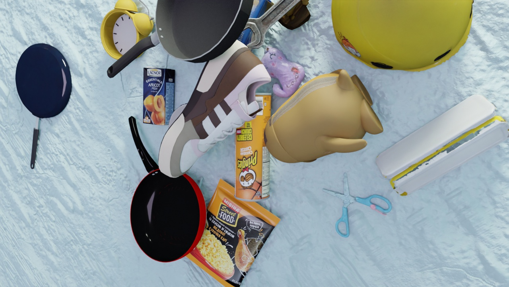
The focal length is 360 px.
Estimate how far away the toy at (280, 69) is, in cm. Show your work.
Edges: (261, 59), (299, 86)
True span across the line of sight ≈ 9.3 cm
Span in pixels = sqrt((299 - 261)^2 + (86 - 59)^2) = 47 px
Depth = focal length * true span / span in pixels = 360 * 9.3 / 47 = 71.2 cm
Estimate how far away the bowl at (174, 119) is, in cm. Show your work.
Edges: (174, 110), (206, 151)
True span across the line of sight ≈ 11.3 cm
Span in pixels = sqrt((206 - 174)^2 + (151 - 110)^2) = 52 px
Depth = focal length * true span / span in pixels = 360 * 11.3 / 52 = 78.2 cm
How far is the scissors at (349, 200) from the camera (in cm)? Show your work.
Edges: (336, 231), (389, 199)
True span across the line of sight ≈ 12.2 cm
Span in pixels = sqrt((389 - 336)^2 + (231 - 199)^2) = 62 px
Depth = focal length * true span / span in pixels = 360 * 12.2 / 62 = 70.8 cm
